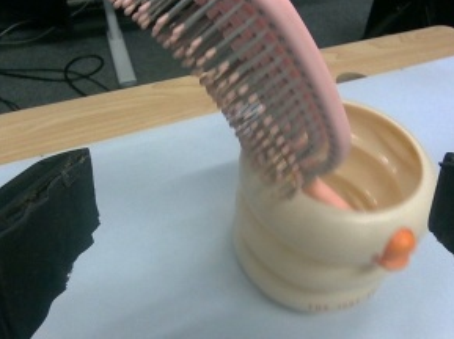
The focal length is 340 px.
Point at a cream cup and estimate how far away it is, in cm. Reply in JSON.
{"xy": [330, 237], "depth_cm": 14.8}
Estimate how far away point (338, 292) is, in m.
0.184
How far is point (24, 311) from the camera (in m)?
0.061
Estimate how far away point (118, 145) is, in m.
0.303
